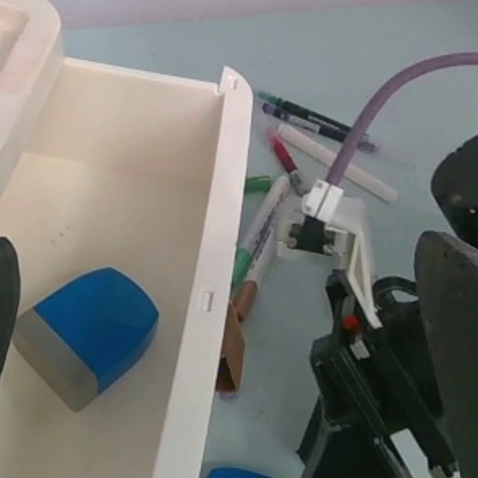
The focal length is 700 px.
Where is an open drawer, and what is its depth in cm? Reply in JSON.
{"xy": [80, 201], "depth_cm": 35.6}
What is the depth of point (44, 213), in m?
0.35
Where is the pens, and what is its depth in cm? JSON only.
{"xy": [266, 226], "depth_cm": 55.6}
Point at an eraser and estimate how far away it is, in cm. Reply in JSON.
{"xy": [86, 331], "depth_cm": 28.5}
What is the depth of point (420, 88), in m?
0.71
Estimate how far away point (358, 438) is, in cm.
33.1
